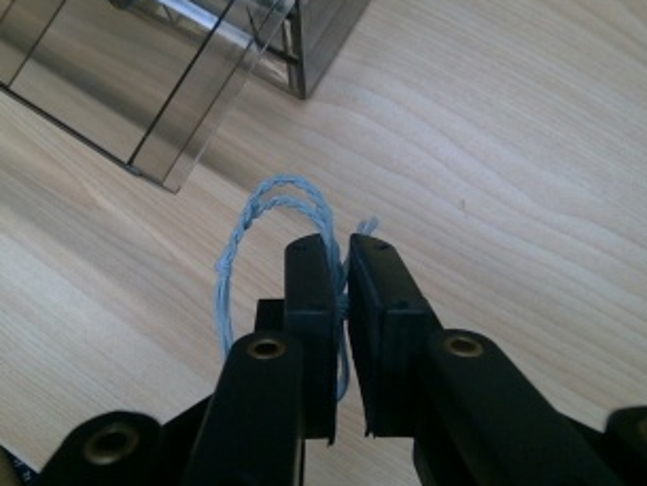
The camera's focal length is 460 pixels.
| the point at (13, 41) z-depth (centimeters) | 24 |
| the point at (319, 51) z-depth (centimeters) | 21 |
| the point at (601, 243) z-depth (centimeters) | 23 |
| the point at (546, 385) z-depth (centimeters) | 22 |
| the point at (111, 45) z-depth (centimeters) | 24 |
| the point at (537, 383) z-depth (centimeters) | 22 |
